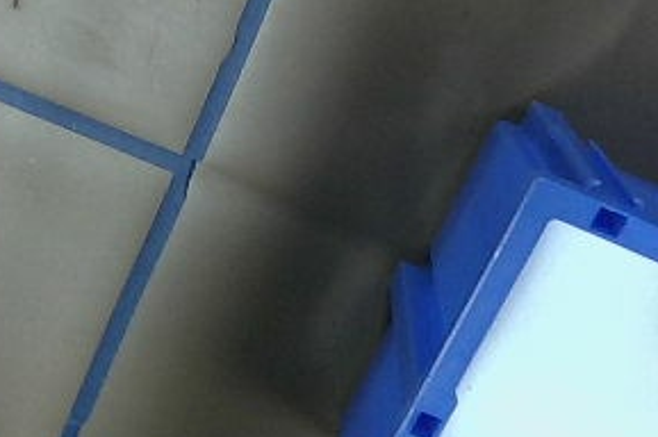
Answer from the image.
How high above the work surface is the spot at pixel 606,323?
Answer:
approximately 2.4 centimeters
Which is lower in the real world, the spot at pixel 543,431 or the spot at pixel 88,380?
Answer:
the spot at pixel 88,380
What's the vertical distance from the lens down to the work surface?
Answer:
approximately 46.6 centimeters
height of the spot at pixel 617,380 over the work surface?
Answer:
approximately 2.4 centimeters
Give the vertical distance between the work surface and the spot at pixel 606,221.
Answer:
approximately 13.1 centimeters
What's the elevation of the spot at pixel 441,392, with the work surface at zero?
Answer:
approximately 13.5 centimeters
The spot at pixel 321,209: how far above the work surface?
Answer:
approximately 0.0 centimeters
